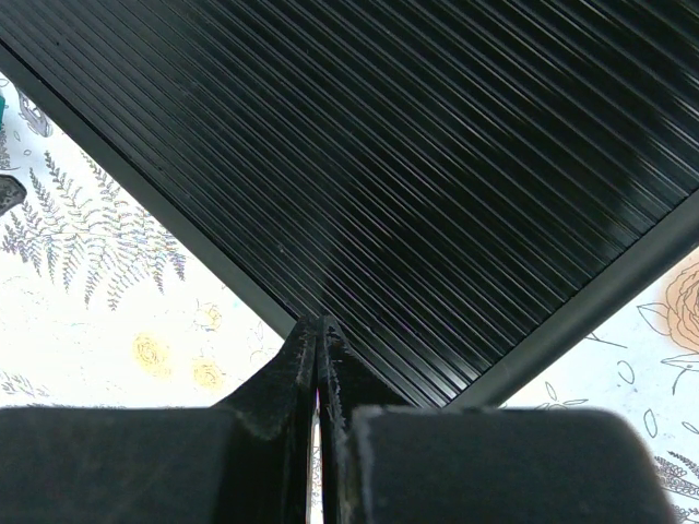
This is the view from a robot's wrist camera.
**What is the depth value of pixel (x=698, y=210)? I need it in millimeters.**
Roughly 123 mm.

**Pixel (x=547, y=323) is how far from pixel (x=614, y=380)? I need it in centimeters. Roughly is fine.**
Roughly 9 cm.

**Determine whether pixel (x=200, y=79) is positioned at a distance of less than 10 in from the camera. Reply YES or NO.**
YES.

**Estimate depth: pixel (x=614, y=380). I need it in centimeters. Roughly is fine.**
I'd say 20 cm.

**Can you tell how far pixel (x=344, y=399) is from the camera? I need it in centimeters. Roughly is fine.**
About 8 cm from the camera.

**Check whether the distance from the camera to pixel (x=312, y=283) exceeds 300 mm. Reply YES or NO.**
NO.

